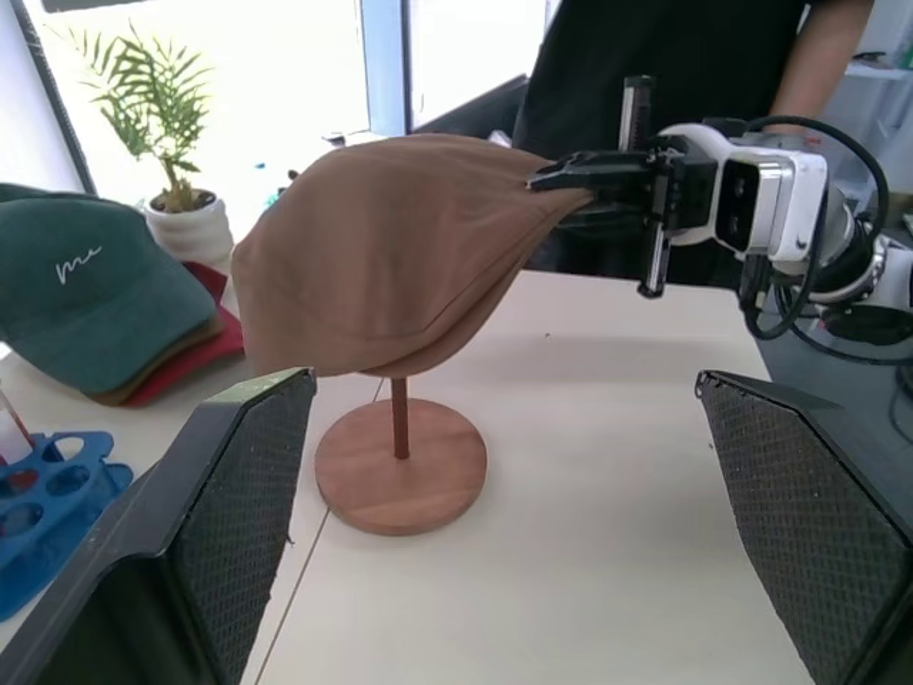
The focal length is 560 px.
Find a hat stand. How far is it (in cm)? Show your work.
Pixel: (401, 463)
Edge pixels: (315, 468), (485, 468)
Size in the image = 485 - 315 = 170 px
Actual size ≈ 13.6 cm
Depth = focal length · actual size / size in the image = 560 · 13.6 / 170 = 44.8 cm
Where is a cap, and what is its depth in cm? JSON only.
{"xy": [393, 243], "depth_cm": 30.6}
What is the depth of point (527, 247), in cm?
30.4
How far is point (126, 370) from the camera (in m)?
0.506
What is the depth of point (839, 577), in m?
0.067
